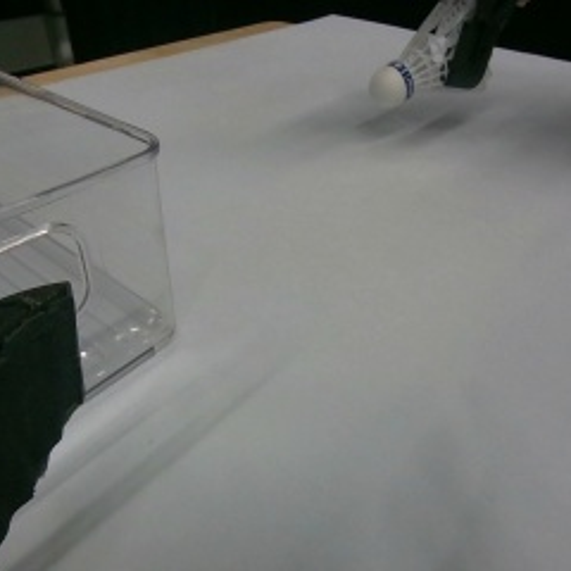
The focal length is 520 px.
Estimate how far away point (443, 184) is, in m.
0.31
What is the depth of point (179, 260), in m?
0.24
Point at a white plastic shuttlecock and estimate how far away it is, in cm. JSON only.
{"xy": [412, 74], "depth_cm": 33.2}
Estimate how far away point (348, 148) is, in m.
0.34
